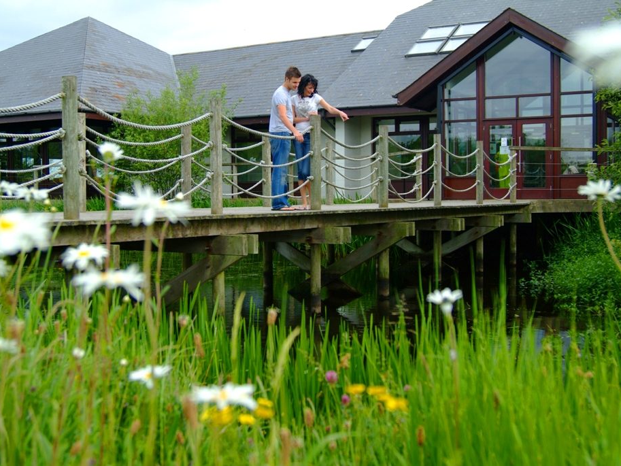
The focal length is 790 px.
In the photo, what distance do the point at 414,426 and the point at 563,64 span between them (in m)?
17.0

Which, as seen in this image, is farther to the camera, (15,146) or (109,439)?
(15,146)

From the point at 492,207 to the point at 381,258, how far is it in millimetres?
3471

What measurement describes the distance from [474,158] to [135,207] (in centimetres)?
1785

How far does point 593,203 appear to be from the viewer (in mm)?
14739

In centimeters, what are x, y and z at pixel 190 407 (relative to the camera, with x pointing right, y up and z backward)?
(-22, -31, -143)

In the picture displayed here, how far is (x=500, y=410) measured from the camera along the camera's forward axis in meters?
2.54

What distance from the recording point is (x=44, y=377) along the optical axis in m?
2.84

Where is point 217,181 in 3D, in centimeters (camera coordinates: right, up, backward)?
(-93, 52, -792)

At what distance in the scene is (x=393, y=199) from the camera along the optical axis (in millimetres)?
18685

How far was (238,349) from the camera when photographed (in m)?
4.66

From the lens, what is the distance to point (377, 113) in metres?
21.0

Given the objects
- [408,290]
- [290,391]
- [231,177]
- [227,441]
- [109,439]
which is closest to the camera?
[109,439]

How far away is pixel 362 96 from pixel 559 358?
18.8 metres

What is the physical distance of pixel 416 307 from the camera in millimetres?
11645

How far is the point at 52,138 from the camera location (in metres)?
5.92

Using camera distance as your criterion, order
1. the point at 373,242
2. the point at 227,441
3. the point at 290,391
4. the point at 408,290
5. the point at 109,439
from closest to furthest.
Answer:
the point at 109,439 → the point at 227,441 → the point at 290,391 → the point at 373,242 → the point at 408,290

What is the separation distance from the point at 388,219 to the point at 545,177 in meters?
7.86

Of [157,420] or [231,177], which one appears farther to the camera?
[231,177]

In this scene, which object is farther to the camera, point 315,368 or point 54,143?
point 54,143

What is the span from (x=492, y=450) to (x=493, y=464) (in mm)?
58

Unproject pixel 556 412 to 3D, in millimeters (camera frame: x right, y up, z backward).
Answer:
(734, -537, -2338)

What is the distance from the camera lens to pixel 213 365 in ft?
14.9
